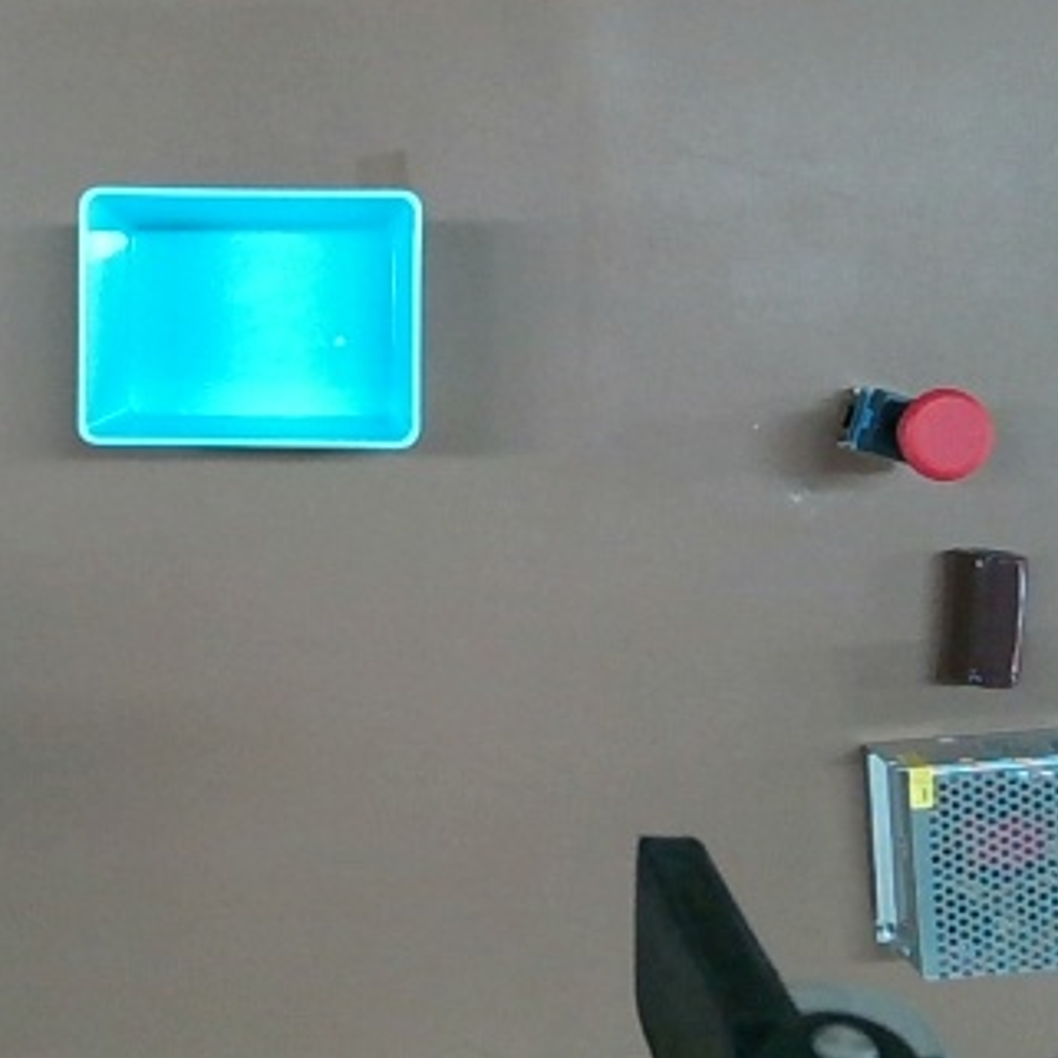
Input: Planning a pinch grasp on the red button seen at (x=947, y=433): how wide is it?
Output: 42 millimeters
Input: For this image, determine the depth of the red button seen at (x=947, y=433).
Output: Estimated at 537 millimeters.
